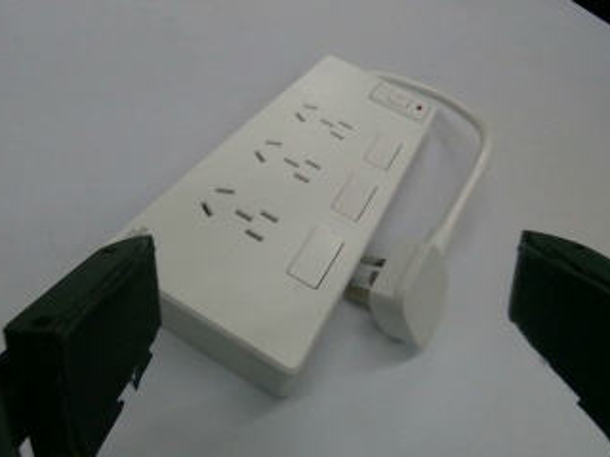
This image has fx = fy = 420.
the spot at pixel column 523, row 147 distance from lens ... 32.0 cm
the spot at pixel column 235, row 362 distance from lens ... 15.2 cm
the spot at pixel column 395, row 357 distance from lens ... 18.0 cm
